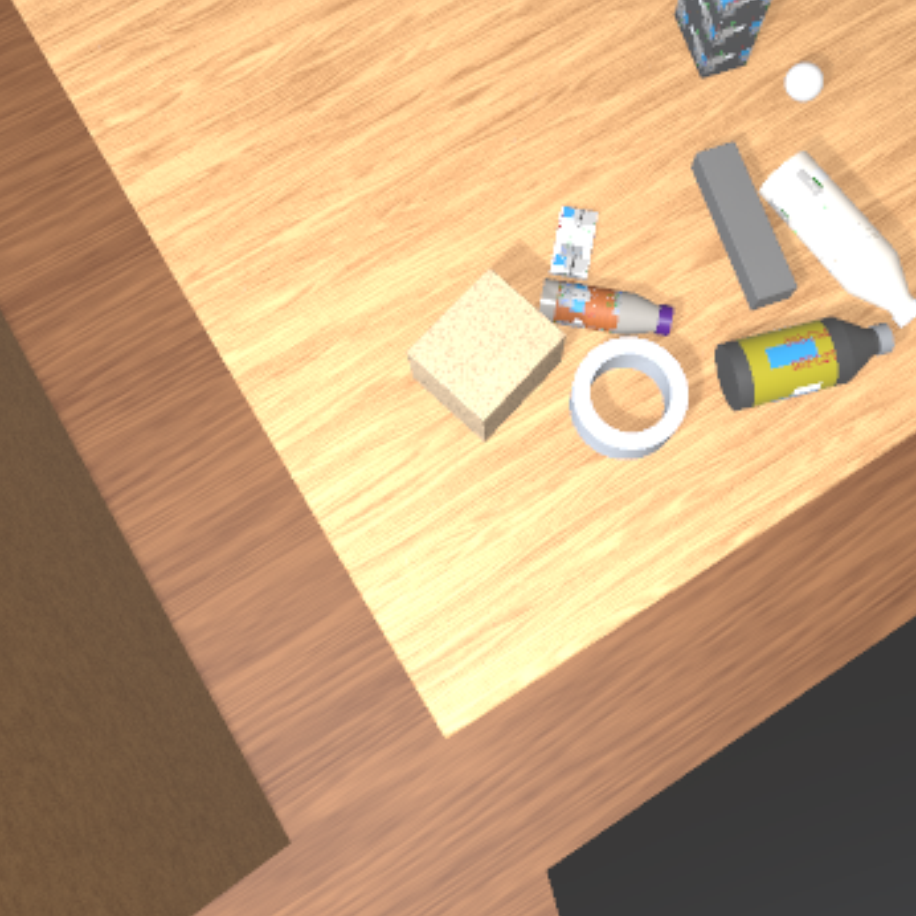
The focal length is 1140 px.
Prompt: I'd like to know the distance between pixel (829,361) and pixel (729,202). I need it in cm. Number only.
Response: 19

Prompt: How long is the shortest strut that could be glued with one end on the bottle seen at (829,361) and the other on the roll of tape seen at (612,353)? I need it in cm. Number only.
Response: 4

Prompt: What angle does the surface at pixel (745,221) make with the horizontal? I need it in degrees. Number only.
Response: 1

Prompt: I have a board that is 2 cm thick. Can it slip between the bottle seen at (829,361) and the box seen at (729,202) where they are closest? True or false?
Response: true

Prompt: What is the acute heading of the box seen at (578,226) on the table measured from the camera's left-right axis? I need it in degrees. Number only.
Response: 79

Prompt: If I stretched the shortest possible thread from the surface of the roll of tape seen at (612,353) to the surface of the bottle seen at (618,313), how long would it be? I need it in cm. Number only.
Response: 1

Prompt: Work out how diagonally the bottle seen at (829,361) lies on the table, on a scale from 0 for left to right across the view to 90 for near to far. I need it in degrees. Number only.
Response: 14

